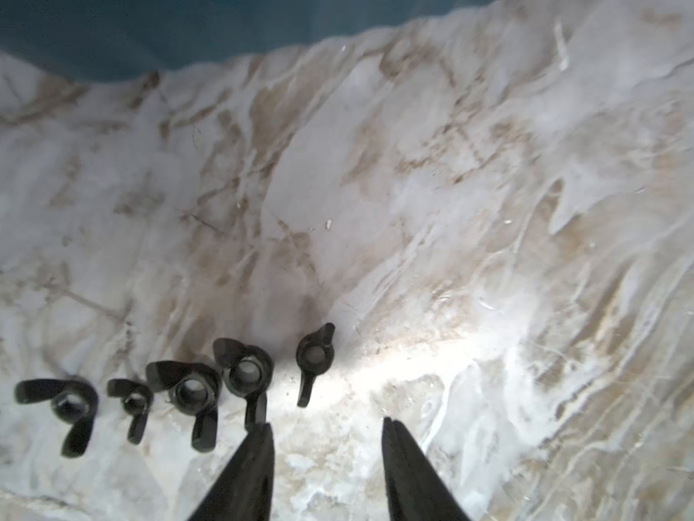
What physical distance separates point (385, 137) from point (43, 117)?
12.2 cm

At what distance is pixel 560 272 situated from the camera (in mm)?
130

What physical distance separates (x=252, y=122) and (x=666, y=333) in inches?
7.76

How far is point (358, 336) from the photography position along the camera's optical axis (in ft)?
0.40

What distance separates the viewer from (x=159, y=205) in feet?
0.35

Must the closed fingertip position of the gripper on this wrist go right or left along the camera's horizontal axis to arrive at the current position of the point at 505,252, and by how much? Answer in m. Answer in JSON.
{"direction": "right", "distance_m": 0.071}

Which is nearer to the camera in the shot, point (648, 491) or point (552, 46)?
point (552, 46)

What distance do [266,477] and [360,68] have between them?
0.428 ft

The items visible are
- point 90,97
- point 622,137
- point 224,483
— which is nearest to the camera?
point 224,483

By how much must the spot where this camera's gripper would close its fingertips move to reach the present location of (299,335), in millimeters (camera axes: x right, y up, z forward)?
(-14, 24, 26)

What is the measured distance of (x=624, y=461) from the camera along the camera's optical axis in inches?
5.83

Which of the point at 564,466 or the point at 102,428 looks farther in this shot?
the point at 564,466

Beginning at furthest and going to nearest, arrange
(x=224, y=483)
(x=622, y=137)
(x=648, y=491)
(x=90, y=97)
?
(x=648, y=491) → (x=622, y=137) → (x=90, y=97) → (x=224, y=483)

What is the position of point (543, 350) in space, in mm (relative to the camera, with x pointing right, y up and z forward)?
(86, -38, 134)

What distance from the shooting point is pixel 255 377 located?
0.12 meters

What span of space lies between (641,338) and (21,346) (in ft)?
0.86

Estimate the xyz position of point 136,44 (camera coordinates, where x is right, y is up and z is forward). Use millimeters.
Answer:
(-70, 67, 95)

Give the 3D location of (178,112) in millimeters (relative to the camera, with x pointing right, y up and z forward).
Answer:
(-61, 50, 103)

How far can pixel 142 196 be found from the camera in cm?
10.5

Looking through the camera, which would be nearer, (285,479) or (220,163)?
(220,163)

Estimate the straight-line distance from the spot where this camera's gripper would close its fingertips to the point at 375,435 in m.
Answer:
0.05

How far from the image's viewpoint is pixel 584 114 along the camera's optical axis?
0.398 feet

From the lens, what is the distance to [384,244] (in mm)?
119

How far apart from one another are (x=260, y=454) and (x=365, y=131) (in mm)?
105

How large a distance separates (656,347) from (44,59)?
26.4 cm

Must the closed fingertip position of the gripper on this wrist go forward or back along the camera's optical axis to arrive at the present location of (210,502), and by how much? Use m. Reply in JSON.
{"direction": "back", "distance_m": 0.034}

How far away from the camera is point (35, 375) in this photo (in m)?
0.11
